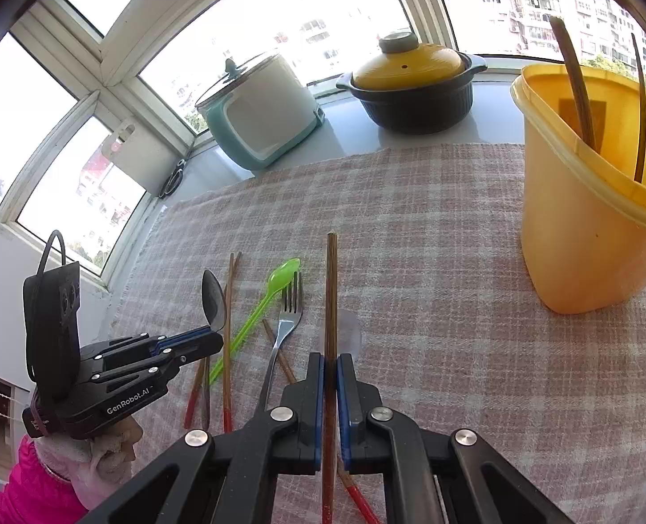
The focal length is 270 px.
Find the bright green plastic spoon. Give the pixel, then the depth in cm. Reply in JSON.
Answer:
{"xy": [274, 291], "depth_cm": 25.8}

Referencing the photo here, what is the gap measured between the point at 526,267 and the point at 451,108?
0.665ft

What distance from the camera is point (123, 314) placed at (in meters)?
0.434

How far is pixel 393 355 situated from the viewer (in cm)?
19.3

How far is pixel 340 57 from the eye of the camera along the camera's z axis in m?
0.428

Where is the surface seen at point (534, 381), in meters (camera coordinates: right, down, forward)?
(0.147, 0.078, 0.134)

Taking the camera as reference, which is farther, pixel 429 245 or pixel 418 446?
pixel 429 245

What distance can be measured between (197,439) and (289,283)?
199 millimetres

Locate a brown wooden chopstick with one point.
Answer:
[332,291]

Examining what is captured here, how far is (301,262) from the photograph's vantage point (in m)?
0.280

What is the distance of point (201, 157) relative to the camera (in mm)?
634

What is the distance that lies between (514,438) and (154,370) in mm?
245

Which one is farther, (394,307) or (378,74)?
(378,74)

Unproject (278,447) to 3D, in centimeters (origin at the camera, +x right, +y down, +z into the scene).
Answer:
(-1.3, 5.3, 6.5)

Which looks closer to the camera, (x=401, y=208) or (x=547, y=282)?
(x=547, y=282)

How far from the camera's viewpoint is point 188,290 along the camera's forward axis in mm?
353

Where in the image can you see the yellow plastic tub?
(589, 229)

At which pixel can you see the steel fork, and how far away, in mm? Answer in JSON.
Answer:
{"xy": [289, 311], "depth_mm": 254}

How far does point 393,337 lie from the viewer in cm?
20.1

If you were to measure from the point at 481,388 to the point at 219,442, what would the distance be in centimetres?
16.9

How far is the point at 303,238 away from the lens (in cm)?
29.7
